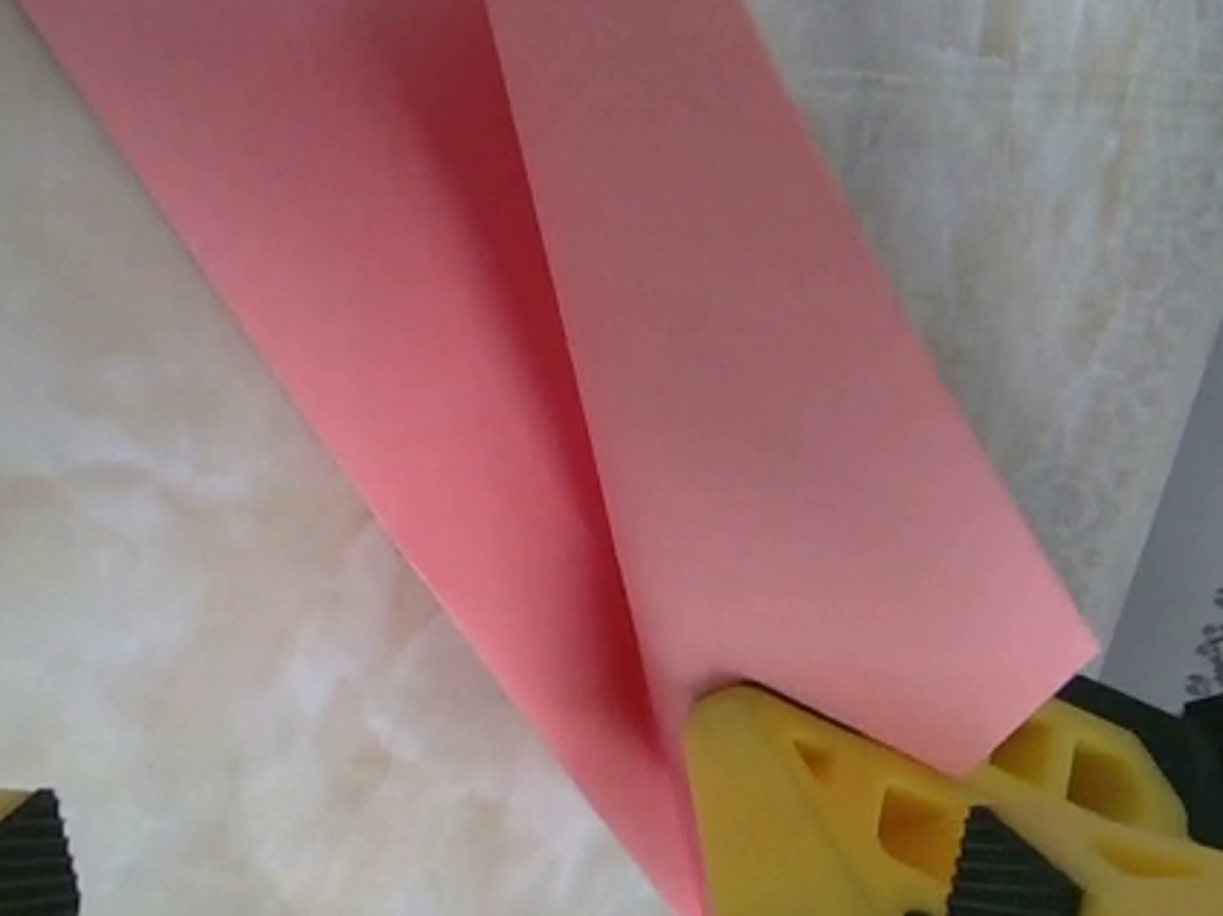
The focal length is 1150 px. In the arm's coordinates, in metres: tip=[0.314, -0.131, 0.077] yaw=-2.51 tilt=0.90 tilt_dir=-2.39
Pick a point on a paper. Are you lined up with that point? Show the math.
Paper: pixel (494, 175)
Spot straight below the gripper: (81, 610)
Error right in the image ≈ 0.065 m
Error up in the image ≈ 0.044 m
Image right, in the arm's axes = (cos(yaw), sin(yaw)) = (cos(-2.51), sin(-2.51)) = (-0.807, -0.590)
Image up, in the arm's axes = (-sin(yaw), cos(yaw)) = (0.590, -0.807)
Move = error right × image right + error up × image up = 0.065 × (-0.807, -0.590) + 0.044 × (0.590, -0.807) = (-0.026, -0.074) m
Goal = tip + move = (0.314, -0.131) + (-0.026, -0.074) = (0.288, -0.205) m
Length of the move = √((-0.026)² + (-0.074)²) = 0.078 m
Lined up (within 0.02 m)? 0.078 ≥ 0.02, so no
